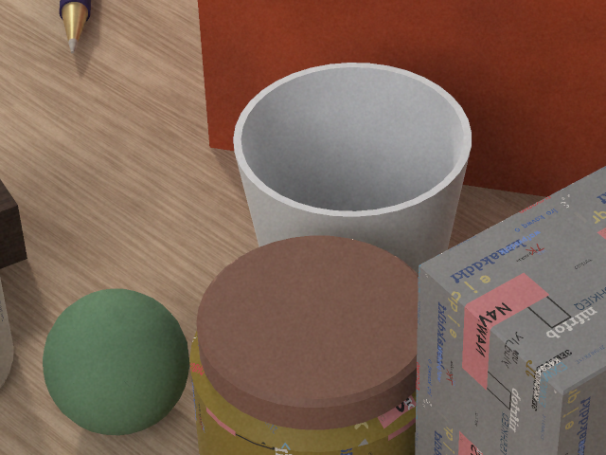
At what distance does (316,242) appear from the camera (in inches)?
26.23

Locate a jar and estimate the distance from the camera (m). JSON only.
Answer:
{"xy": [308, 352], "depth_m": 0.627}

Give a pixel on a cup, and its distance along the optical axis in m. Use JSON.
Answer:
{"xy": [355, 158], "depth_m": 0.773}

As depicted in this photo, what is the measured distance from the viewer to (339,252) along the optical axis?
0.662m

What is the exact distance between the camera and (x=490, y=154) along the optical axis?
0.825 m

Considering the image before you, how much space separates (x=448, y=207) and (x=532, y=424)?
17.5 cm

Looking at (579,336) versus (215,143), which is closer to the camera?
(579,336)

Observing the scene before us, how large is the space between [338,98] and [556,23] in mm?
96

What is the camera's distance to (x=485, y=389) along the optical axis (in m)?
0.562

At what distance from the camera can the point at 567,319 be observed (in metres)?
0.545

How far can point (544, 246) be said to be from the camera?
56.8cm

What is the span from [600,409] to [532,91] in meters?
0.276

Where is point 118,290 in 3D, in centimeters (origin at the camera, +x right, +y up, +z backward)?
(-7.1, -2.4, -72.3)

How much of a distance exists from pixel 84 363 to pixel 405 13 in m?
0.205

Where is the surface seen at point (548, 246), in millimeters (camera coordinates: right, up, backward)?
(74, -6, -568)

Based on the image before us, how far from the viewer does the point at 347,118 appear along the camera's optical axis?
2.500 feet

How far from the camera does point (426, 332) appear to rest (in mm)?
579

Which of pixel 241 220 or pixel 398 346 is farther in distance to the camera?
pixel 241 220
